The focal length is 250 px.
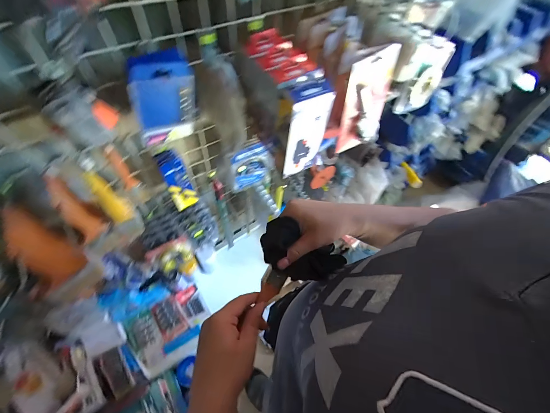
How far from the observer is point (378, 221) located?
1.295ft

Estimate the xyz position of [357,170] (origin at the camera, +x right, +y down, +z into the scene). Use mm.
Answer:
(329, -145, 997)

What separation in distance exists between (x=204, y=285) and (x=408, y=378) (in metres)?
0.965

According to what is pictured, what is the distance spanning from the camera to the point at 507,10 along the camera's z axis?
2.465 feet

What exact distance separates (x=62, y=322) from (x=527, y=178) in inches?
79.17

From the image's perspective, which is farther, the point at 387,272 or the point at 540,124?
the point at 540,124

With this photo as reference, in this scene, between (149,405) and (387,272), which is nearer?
(387,272)

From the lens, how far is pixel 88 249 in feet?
1.627

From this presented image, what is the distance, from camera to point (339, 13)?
19.71 inches

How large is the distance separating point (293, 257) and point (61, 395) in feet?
2.743

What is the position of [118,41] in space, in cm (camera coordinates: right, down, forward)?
(-23.8, -25.1, 38.2)

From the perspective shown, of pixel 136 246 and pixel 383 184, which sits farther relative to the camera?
pixel 383 184

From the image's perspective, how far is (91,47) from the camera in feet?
1.202

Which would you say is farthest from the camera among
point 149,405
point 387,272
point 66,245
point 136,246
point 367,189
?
point 367,189

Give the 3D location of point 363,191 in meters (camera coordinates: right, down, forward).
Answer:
(0.388, -0.064, 1.101)

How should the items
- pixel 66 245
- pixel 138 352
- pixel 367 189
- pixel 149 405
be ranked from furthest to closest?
pixel 367 189 → pixel 138 352 → pixel 149 405 → pixel 66 245

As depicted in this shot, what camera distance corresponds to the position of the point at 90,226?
490 millimetres

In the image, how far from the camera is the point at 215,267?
3.473ft

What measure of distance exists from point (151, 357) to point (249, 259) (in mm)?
497

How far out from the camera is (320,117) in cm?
48.0

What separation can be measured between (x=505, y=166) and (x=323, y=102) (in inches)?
53.21

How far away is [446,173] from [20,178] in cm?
185.5

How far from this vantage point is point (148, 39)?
399mm
